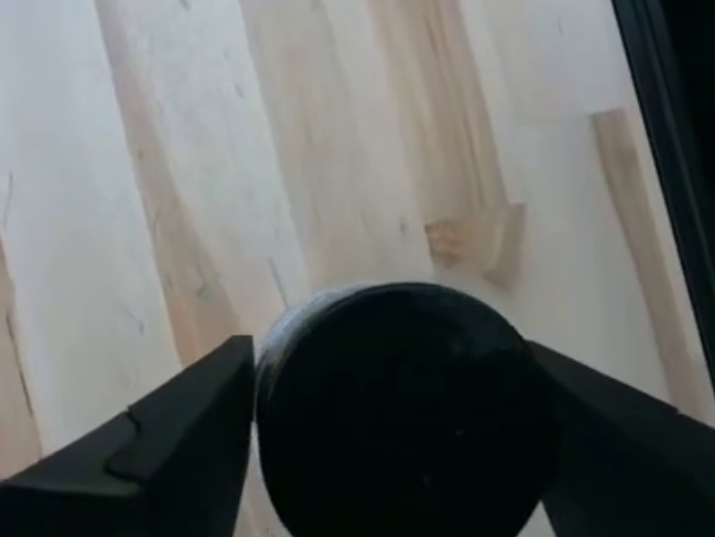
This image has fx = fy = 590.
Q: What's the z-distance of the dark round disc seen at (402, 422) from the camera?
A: It's roughly 8.7 cm from the lens.
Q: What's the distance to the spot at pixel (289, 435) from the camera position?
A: Somewhere near 8.5 cm.
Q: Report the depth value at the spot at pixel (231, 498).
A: About 8.8 cm from the camera.
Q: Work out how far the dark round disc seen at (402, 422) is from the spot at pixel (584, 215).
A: My estimate is 15.4 cm.
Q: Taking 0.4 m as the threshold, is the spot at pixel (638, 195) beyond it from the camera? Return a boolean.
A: False
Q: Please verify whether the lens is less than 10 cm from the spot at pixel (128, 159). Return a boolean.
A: False
